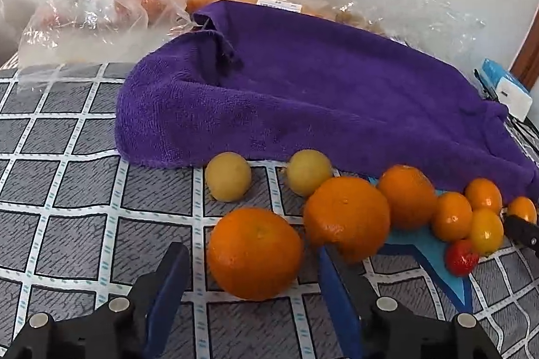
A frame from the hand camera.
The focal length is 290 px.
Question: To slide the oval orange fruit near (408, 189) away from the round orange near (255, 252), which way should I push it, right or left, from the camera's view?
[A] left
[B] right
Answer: B

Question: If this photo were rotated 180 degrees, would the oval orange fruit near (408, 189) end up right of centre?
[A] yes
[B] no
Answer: B

